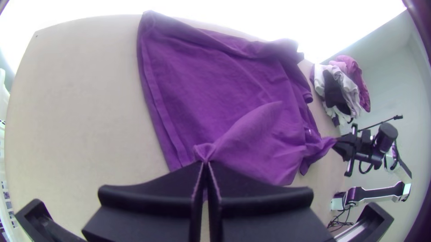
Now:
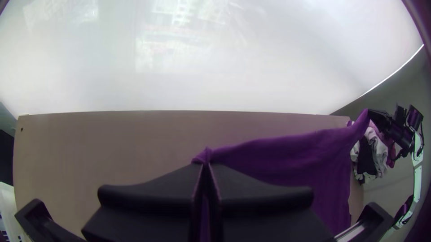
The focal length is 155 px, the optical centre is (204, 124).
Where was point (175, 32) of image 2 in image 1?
out of view
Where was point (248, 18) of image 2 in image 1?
out of view
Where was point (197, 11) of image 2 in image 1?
out of view
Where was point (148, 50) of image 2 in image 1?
out of view
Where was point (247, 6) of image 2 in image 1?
out of view
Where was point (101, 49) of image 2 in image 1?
out of view
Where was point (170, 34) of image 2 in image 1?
out of view
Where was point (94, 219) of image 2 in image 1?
on the gripper
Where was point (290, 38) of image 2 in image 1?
out of view
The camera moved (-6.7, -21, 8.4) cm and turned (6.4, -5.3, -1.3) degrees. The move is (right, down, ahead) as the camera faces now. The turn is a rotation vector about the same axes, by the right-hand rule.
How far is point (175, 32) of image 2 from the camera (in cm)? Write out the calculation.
In image 1: out of view, so can't triangulate
Estimated depth ≈ 28.7 cm
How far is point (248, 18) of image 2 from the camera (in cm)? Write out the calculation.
In image 1: out of view, so can't triangulate
Estimated depth ≈ 28.6 cm
